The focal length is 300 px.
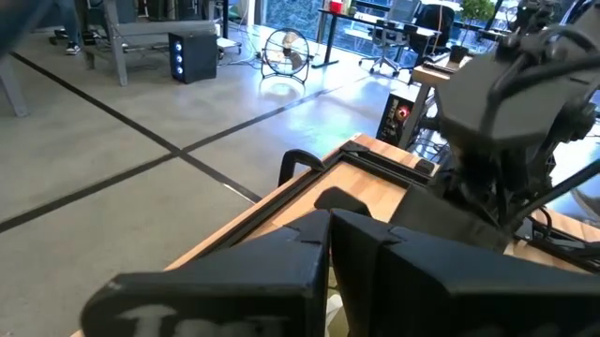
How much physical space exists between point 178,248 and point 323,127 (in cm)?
189.5

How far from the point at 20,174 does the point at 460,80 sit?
2.43 metres

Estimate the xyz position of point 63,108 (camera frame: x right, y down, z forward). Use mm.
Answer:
(-2047, -542, 2573)

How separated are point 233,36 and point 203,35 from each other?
1.89m

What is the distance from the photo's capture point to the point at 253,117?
3.00 metres

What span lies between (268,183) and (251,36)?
12.778 ft

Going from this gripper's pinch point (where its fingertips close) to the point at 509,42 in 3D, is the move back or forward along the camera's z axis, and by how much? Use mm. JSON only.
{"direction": "forward", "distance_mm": 74}

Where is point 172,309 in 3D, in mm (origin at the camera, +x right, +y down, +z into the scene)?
(-15, 16, 35)

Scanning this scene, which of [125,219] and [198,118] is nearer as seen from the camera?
[125,219]

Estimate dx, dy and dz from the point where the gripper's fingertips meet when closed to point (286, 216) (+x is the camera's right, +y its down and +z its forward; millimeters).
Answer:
(-39, 66, 461)

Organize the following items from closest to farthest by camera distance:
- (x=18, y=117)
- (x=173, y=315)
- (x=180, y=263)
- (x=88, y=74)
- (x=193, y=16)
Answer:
(x=173, y=315) < (x=180, y=263) < (x=18, y=117) < (x=88, y=74) < (x=193, y=16)

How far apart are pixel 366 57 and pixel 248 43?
6.402ft

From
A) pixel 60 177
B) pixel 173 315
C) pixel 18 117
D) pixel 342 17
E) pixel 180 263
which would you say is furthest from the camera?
pixel 342 17

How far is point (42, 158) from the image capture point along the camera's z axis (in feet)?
6.47

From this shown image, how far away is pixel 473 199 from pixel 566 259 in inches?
22.12

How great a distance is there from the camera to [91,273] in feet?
4.42

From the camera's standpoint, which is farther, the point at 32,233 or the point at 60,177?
the point at 60,177

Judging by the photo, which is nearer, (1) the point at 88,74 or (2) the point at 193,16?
(1) the point at 88,74

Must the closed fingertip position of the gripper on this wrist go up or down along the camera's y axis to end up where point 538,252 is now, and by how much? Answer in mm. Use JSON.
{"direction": "down", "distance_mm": 140}

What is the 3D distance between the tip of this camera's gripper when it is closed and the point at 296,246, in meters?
0.05

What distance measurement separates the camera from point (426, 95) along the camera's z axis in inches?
73.59

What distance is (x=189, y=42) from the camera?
328.5 centimetres

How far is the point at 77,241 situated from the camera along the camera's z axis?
4.874 feet

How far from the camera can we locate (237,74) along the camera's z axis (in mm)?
4002

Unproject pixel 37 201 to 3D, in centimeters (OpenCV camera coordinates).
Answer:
(-146.2, 16.8, 165.6)

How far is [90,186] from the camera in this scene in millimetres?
1820

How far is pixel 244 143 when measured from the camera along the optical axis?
8.359ft
